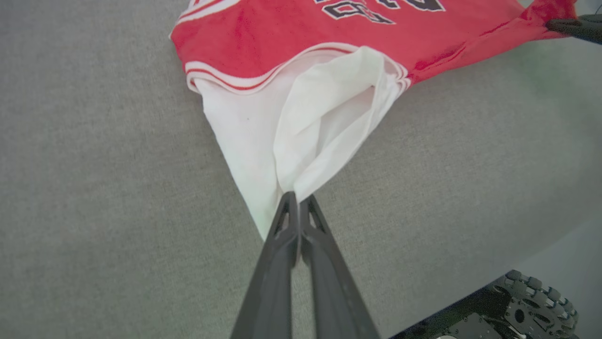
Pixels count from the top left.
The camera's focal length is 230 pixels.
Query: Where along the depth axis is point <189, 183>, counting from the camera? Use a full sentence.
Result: The estimated depth of point <189, 183> from the camera is 7.5 inches.
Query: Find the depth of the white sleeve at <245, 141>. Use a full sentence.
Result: As far as I can tell, the white sleeve at <245, 141> is 6.3 inches from the camera.
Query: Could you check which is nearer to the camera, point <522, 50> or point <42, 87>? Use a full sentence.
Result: Comparing how far point <522, 50> and point <42, 87> are from the camera, the nearer is point <42, 87>.
